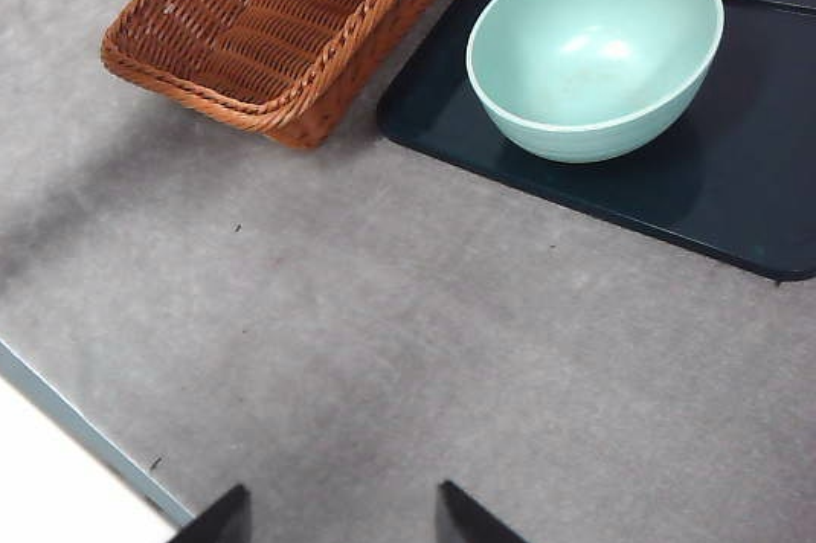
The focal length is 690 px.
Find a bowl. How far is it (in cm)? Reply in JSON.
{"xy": [595, 61], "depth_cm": 39.2}
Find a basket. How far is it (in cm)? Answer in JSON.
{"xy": [269, 46], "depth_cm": 50.0}
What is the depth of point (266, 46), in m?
0.502
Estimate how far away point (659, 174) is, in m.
0.358
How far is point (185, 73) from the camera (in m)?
0.513
